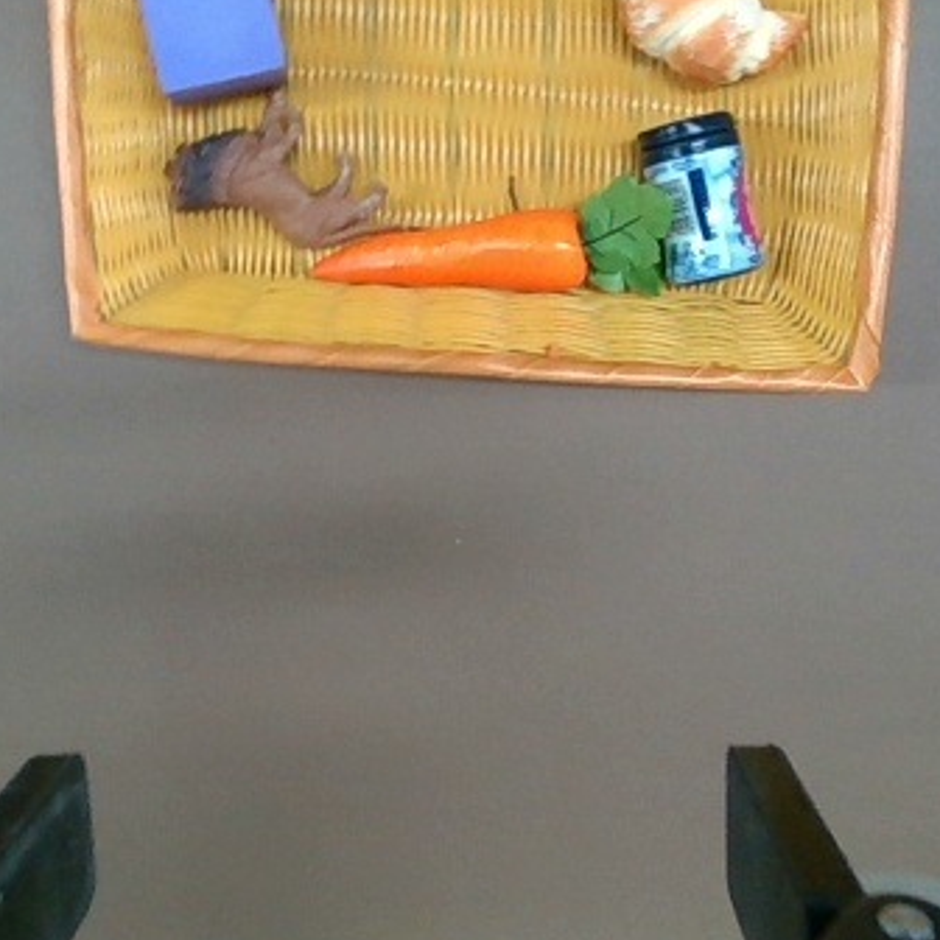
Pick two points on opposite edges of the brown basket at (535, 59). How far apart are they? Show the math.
Actual size: about 39.5 cm
Opposite edges: (55, 48), (906, 68)
Size in the image = sqrt((906 - 55)^2 + (68 - 48)^2) = 851 px
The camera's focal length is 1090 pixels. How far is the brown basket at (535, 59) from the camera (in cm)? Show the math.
Depth = focal length * actual size / size in the image = 1090 * 39.5 / 851 = 50.6 cm
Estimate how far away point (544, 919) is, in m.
0.61
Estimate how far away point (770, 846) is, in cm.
12.5
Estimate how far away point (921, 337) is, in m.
0.56
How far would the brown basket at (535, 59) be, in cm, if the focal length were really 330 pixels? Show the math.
Depth = focal length * actual size / size in the image = 330 * 39.5 / 851 = 15.3 cm
